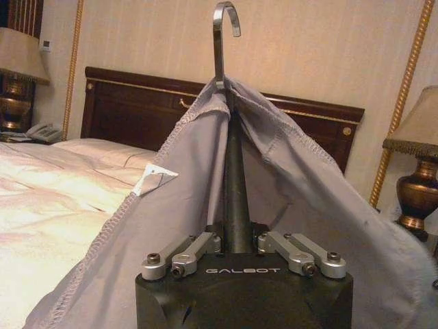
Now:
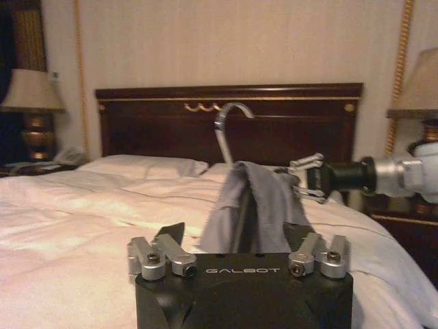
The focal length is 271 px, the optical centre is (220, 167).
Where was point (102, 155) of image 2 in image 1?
[82, 136]
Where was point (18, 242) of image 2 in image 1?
out of view
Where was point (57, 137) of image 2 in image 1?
[35, 109]
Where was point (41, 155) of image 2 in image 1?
[12, 125]
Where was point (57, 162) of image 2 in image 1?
[30, 135]
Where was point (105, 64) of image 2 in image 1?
[103, 42]
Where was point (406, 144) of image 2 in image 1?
[397, 177]
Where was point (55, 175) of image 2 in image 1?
[23, 146]
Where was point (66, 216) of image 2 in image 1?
[25, 189]
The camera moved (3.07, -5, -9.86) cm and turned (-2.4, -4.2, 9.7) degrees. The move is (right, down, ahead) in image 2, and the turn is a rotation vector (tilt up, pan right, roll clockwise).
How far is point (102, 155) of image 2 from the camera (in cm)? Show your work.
Match in image 1: (82, 136)
Lens distortion: small
Without the rotation = (82, 136) rotated by (2.4, 4.2, -9.7) degrees = (102, 147)
Parallax in y = 147 - 155 = -8 px, too small to triangulate
Estimated depth ≈ 226.0 cm
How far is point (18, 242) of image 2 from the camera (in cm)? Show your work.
Match in image 1: out of view, so can't triangulate
Estimated depth ≈ 81.6 cm
